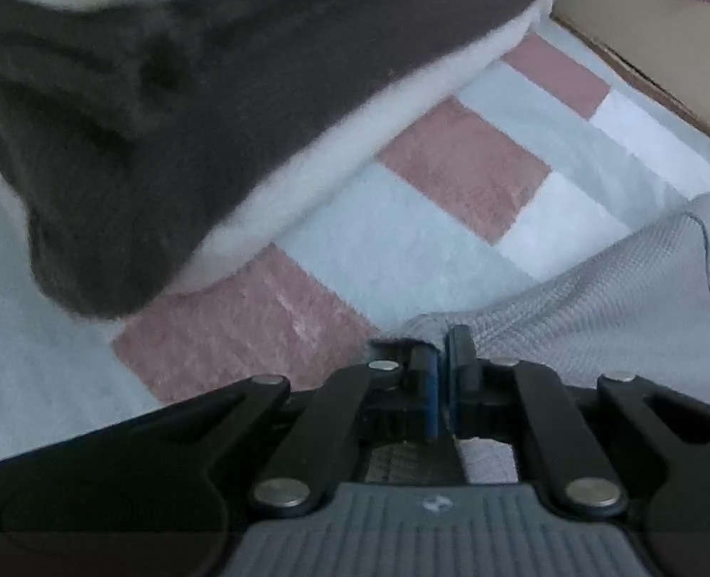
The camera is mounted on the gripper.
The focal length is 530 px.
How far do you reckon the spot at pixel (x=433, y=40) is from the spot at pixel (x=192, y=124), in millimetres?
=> About 114 millimetres
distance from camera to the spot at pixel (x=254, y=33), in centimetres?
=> About 9.9 centimetres
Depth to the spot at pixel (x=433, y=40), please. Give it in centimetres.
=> About 17.4 centimetres
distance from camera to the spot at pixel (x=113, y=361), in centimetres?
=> About 15.0 centimetres
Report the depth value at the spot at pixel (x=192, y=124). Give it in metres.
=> About 0.095 metres
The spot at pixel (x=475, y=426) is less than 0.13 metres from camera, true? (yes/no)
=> Yes
